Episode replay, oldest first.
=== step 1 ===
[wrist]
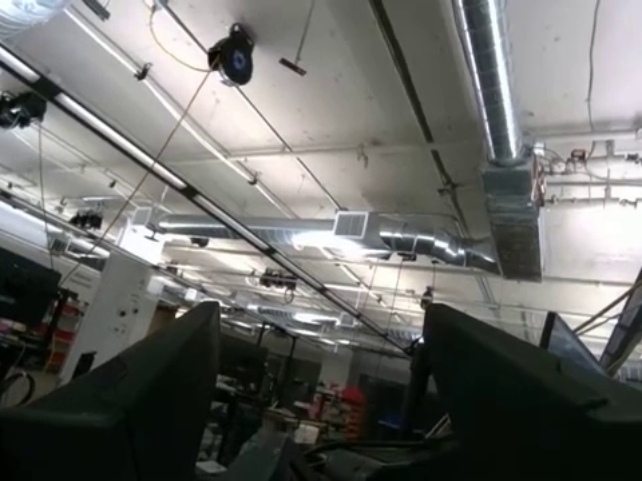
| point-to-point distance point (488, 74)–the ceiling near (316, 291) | 3.52m |
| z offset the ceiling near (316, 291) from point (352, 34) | 2.74m |
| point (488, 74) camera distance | 1.90m |
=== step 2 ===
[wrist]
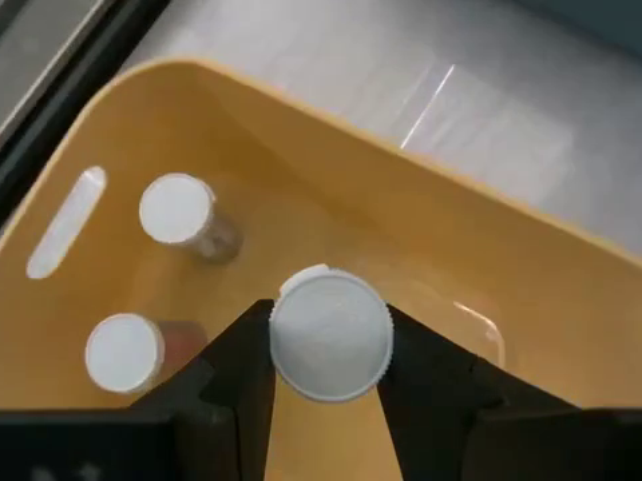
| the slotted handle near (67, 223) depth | 0.15m |
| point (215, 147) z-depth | 0.18m |
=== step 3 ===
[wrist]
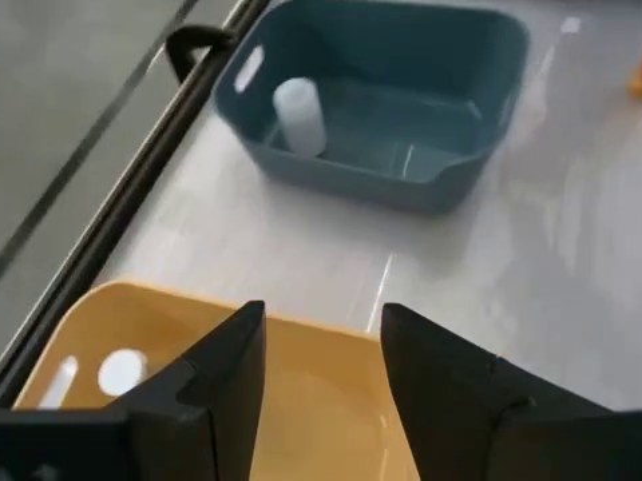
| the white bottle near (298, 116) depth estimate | 0.34m |
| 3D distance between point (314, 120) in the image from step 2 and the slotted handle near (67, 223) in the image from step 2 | 0.10m |
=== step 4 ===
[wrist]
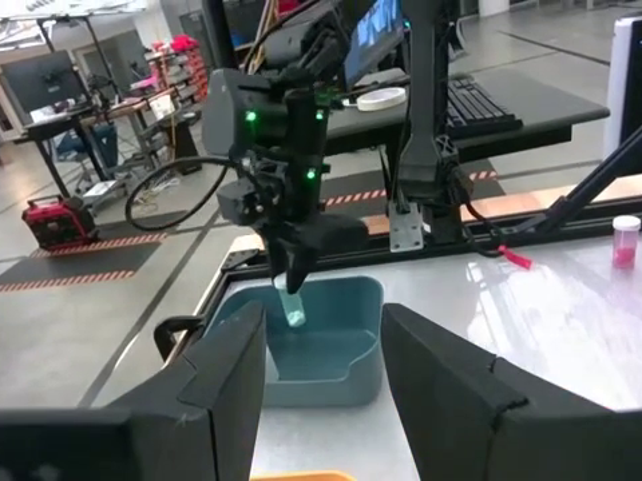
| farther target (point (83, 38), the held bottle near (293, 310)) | point (83, 38) |
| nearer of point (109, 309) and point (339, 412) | point (339, 412) |
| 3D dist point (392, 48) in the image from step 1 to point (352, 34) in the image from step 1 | 0.23m |
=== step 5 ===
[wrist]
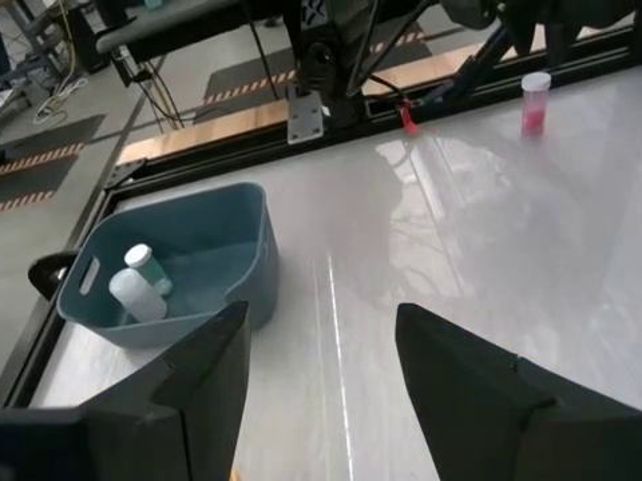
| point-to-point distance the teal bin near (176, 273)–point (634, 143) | 0.50m |
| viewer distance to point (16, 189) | 2.82m |
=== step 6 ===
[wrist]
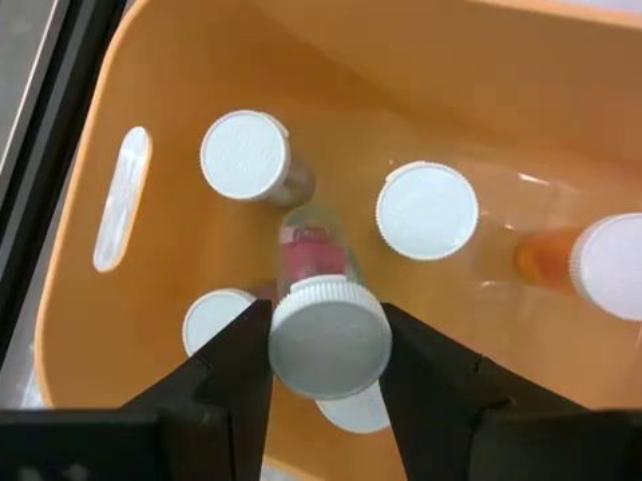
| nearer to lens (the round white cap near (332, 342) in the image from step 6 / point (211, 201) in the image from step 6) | the round white cap near (332, 342) in the image from step 6 |
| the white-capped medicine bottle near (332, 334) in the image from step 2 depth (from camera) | 0.09m |
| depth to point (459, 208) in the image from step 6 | 0.12m |
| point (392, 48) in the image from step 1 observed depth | 2.36m |
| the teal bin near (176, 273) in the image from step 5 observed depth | 0.49m |
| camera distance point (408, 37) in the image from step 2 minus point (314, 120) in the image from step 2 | 0.09m |
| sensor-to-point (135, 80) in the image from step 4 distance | 4.73m |
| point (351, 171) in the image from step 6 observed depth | 0.18m |
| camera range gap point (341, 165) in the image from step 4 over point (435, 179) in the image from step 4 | 3.36m |
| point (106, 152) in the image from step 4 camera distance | 4.62m |
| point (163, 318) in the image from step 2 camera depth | 0.20m |
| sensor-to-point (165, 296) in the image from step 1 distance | 5.28m |
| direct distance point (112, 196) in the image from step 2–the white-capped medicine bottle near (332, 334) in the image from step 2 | 0.12m |
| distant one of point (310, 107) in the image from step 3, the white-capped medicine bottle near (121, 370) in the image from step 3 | point (310, 107) in the image from step 3 |
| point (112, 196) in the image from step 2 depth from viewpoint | 0.17m |
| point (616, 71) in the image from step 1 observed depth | 2.19m |
